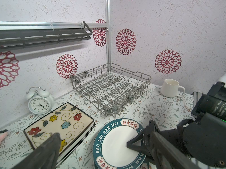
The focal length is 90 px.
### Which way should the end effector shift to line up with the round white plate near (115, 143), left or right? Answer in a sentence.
To bring the tool in line with the round white plate near (115, 143), nudge it right.

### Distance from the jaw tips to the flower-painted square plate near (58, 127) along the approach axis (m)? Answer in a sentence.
The flower-painted square plate near (58, 127) lies ahead of the gripper tips, along the gripper axis, by 0.23 m.

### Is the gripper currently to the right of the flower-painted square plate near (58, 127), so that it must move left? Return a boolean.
True

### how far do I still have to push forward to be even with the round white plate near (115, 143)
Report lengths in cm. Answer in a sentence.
The fingertips would come level with the round white plate near (115, 143) after a forward move of 14 cm.

